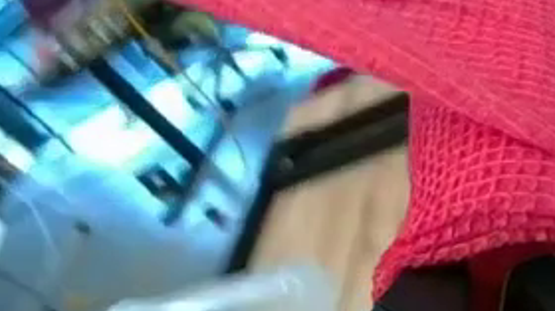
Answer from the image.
point x=256, y=278 observed depth (metres)	0.4
camera-to-point x=159, y=230 distance (metres)	3.0
nearer of point x=260, y=195 and point x=133, y=147	point x=260, y=195
nearer the camera, point x=127, y=246 or point x=189, y=84	point x=127, y=246
depth reading for point x=131, y=298 (metres)	2.7
Distance (point x=131, y=298, point x=260, y=195) (metres)	2.1
distance from point x=133, y=147 to point x=127, y=246 (metres)	1.0
